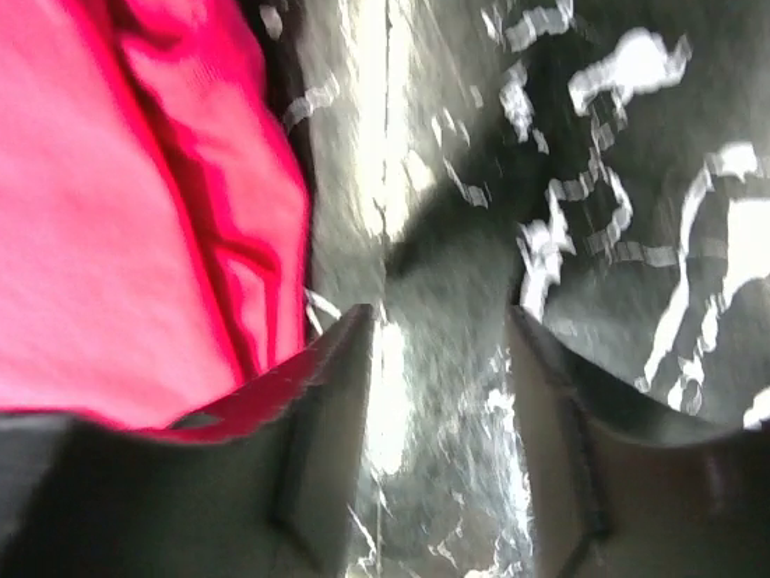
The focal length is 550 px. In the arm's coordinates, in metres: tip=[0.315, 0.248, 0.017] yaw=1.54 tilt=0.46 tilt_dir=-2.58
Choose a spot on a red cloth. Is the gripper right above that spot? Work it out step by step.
Red cloth: pixel (150, 210)
Spot straight below the gripper: (444, 303)
Error right in the image ≈ -0.072 m
Error up in the image ≈ 0.032 m
Image right, in the arm's axes = (cos(yaw), sin(yaw)) = (cos(1.54), sin(1.54)) = (0.031, 1.000)
Image up, in the arm's axes = (-sin(yaw), cos(yaw)) = (-1.000, 0.031)
Move = error right × image right + error up × image up = -0.072 × (0.031, 1.000) + 0.032 × (-1.000, 0.031) = (-0.034, -0.071) m
New position = tip + move = (0.315, 0.248) + (-0.034, -0.071) = (0.281, 0.177) m
Distance to move = √((-0.034)² + (-0.071)²) = 0.079 m
Lined up (within 0.02 m)? 0.079 ≥ 0.02, so no
